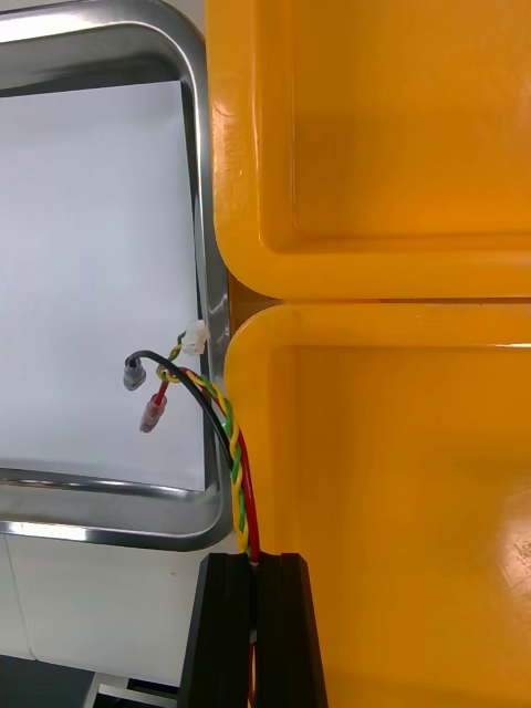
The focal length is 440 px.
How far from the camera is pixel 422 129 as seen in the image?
186 mm

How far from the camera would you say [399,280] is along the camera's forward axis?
143mm

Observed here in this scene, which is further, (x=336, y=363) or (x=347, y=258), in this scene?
(x=336, y=363)

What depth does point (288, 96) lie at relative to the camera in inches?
7.47

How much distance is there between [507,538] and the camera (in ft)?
0.745

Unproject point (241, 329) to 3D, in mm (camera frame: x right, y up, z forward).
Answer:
(-5, 9, 157)

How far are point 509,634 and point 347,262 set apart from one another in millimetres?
239

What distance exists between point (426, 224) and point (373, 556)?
0.181m

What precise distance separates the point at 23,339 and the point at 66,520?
0.107 m

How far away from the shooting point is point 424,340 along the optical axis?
0.146 metres

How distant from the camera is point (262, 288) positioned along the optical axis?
0.151m

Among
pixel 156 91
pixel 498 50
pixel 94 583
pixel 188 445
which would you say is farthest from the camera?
pixel 94 583

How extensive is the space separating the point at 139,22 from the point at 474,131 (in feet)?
0.467

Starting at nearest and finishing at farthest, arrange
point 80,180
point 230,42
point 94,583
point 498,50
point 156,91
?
point 230,42 < point 498,50 < point 156,91 < point 80,180 < point 94,583

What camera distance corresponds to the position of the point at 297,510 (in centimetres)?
24.6

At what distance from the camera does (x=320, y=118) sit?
19.3 centimetres

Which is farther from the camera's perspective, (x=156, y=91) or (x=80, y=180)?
(x=80, y=180)

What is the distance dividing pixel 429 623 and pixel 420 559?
0.145 feet

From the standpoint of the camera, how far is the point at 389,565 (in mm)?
245

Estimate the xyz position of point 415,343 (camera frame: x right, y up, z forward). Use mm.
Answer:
(54, 3, 148)

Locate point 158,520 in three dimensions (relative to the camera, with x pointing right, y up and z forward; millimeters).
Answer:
(-54, -93, 241)

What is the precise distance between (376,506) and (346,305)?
138mm

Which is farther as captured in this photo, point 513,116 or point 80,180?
point 80,180
